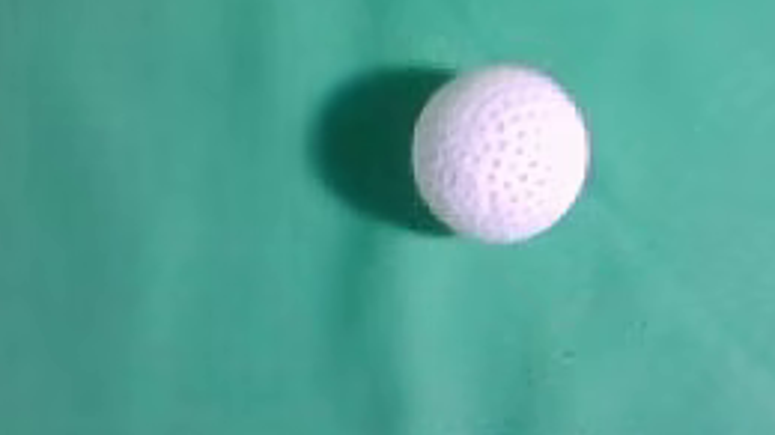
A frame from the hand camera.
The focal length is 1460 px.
Hey, how wide's the ball?
(A) 4 centimeters (B) 14 centimeters (C) 7 centimeters (D) 26 centimeters
(A) 4 centimeters
camera to the ball distance pls
(A) 7 centimeters (B) 31 centimeters (C) 15 centimeters (D) 66 centimeters
(B) 31 centimeters
